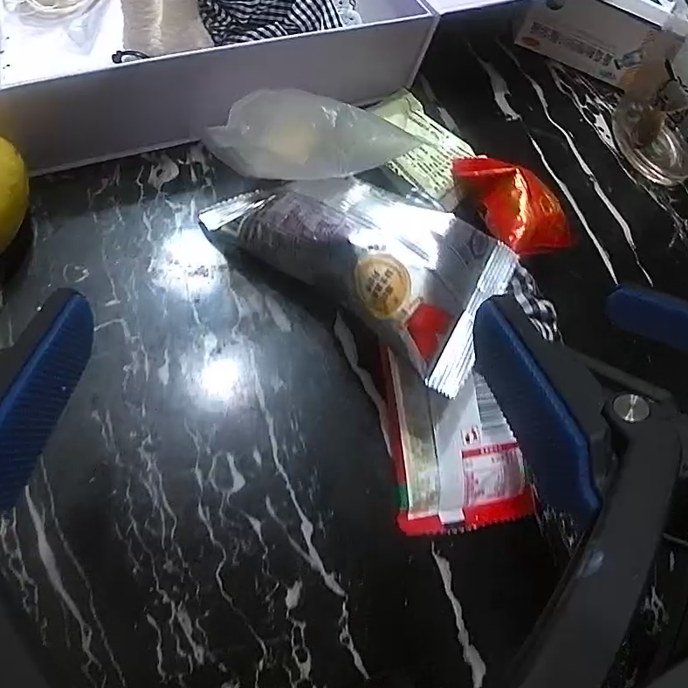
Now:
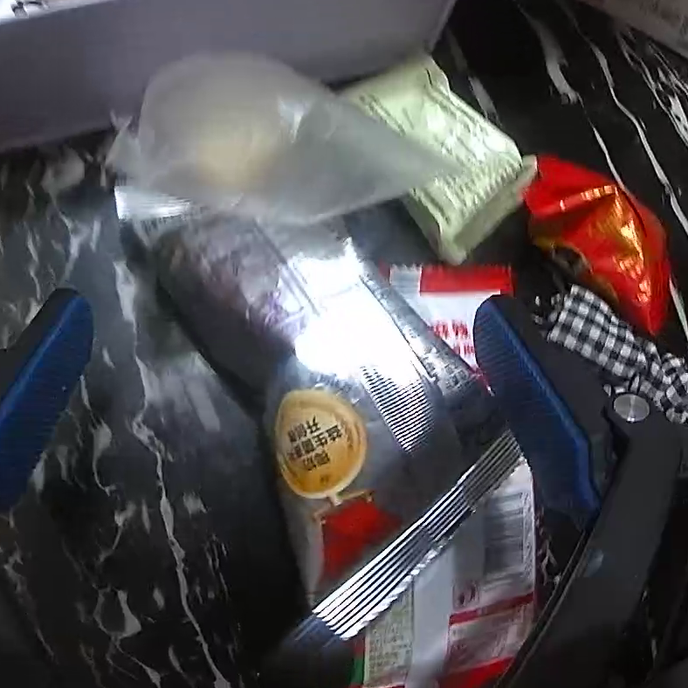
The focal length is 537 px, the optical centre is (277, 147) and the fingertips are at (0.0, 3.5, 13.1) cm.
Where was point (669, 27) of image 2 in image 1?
[594, 61]
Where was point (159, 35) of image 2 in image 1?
[229, 78]
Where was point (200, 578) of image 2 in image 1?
[286, 438]
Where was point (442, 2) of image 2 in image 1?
[416, 54]
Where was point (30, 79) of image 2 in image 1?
[137, 108]
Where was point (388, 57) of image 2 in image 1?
[380, 93]
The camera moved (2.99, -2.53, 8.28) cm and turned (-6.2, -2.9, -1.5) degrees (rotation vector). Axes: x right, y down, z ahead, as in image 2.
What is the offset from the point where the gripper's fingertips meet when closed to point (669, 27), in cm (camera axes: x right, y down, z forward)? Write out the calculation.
In image 1: (594, 61)
Lens distortion: too large to triangulate
Depth by eye ≈ 24.0 cm
Right of the camera ≈ 22.3 cm
Down from the camera ≈ -6.8 cm
From the fingertips = (right, down, depth) - fingertips = (22.3, -6.8, 24.0) - (0.0, 3.5, 13.1) = (22.3, -10.3, 10.9) cm
Between the fingers? no
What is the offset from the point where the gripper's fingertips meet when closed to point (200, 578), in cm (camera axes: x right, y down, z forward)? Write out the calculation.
In image 1: (286, 438)
Lens distortion: too large to triangulate
Depth by eye ≈ 10.6 cm
Right of the camera ≈ -2.0 cm
Down from the camera ≈ 11.3 cm
From the fingertips = (right, down, depth) - fingertips = (-2.0, 11.3, 10.6) - (0.0, 3.5, 13.1) = (-2.0, 7.8, -2.5) cm
Between the fingers? no
